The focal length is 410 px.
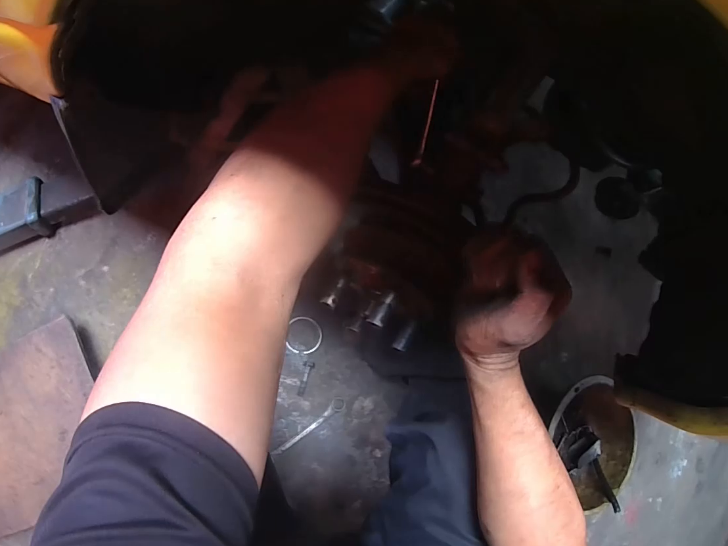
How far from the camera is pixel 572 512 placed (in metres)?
0.27

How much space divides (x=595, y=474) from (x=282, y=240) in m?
1.04

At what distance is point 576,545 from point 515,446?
0.398 feet

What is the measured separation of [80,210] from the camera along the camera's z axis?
29.72 inches

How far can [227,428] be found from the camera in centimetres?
14.6

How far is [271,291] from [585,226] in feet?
3.51

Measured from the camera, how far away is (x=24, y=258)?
2.230 feet

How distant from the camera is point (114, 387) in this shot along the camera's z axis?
0.14 meters

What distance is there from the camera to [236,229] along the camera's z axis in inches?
7.65

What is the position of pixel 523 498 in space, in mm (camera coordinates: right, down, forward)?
(132, 178, 272)

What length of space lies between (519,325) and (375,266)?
0.756 feet

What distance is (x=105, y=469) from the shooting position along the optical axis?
0.362ft

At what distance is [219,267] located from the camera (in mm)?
187

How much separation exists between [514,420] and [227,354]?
225mm

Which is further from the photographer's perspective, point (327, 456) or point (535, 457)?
point (327, 456)

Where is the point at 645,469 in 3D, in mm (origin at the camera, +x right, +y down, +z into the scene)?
(913, 599, 951)

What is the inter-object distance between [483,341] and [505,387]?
0.173 ft

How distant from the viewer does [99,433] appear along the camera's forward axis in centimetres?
12.7

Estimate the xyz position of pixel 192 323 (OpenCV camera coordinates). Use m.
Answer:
(-0.075, 0.021, 0.165)
